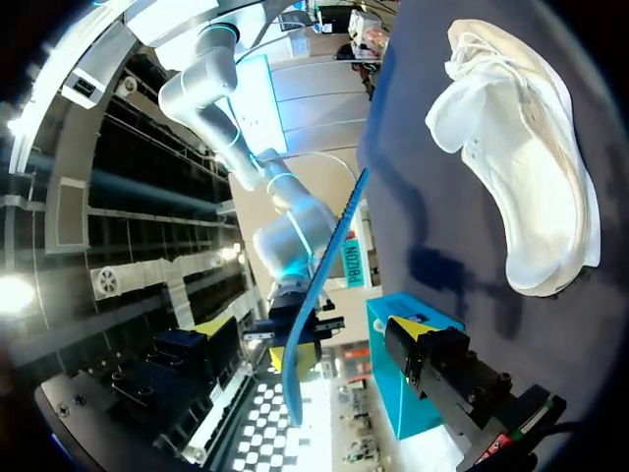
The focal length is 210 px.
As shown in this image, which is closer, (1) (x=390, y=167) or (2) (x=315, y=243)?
(2) (x=315, y=243)

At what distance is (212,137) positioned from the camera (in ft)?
1.44

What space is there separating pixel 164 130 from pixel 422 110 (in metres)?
7.24

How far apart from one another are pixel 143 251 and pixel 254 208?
4.27m

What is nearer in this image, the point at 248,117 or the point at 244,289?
the point at 248,117

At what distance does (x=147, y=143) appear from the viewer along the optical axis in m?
4.09

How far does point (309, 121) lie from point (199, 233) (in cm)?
589.1

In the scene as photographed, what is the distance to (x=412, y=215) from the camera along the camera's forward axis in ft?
1.65

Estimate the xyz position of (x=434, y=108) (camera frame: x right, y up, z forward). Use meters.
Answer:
(0.071, 0.077, 0.088)

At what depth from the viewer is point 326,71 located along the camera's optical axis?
79.40 inches

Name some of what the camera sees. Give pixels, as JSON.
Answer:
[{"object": "insole", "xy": [311, 298]}, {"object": "sneaker", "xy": [525, 158]}]

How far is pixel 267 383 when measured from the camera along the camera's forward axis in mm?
6421

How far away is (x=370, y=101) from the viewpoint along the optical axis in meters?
2.08

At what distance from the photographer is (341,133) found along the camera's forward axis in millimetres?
2010

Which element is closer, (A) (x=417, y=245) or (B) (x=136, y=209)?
(A) (x=417, y=245)

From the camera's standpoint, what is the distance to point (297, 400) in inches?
5.81

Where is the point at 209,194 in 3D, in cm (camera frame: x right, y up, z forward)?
(-383.0, 174.5, 693.8)

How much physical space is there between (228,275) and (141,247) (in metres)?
4.03
